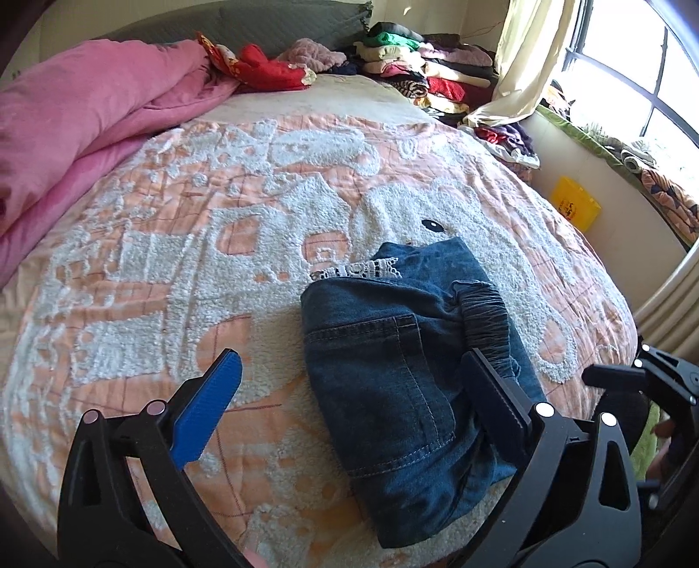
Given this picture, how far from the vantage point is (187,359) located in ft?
0.57

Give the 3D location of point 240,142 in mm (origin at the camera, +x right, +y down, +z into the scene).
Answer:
(-195, -246, 414)

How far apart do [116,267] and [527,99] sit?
1956 millimetres

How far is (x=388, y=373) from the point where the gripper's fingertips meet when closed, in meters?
0.04

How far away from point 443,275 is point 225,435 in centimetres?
22.2

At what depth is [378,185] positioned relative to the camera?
1.198 feet

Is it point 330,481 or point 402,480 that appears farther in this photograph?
point 330,481

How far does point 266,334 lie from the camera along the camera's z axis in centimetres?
19.9

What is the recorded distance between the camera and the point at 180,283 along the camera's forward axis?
0.22 meters

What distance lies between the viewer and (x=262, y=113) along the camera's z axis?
1.940ft

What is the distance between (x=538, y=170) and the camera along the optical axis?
4.415ft

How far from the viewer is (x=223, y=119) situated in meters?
0.56

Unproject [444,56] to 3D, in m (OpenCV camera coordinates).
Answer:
(0.625, -1.455, 1.226)

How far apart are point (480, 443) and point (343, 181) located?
1.125ft

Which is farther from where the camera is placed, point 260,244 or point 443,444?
point 260,244

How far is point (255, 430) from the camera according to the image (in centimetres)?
15.2

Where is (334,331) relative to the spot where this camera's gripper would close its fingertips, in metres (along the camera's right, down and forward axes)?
(-0.009, -0.001, 0.041)

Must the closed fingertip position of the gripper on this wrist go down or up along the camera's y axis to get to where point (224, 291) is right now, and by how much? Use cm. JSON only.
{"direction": "up", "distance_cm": 2.4}

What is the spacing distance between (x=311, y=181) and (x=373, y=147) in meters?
0.15

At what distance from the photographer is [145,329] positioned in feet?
0.59

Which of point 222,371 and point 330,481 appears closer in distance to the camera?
point 222,371

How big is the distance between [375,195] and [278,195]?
126 millimetres

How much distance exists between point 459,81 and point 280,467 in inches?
77.67

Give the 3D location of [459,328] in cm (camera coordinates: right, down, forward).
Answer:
(7.4, 3.4, 16.8)

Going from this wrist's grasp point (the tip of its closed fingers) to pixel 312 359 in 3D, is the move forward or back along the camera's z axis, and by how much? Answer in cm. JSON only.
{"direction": "forward", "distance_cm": 3.9}

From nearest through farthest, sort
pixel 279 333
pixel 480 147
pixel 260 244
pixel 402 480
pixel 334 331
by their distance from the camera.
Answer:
pixel 402 480, pixel 334 331, pixel 279 333, pixel 260 244, pixel 480 147

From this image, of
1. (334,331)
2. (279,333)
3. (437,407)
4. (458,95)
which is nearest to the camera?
(437,407)
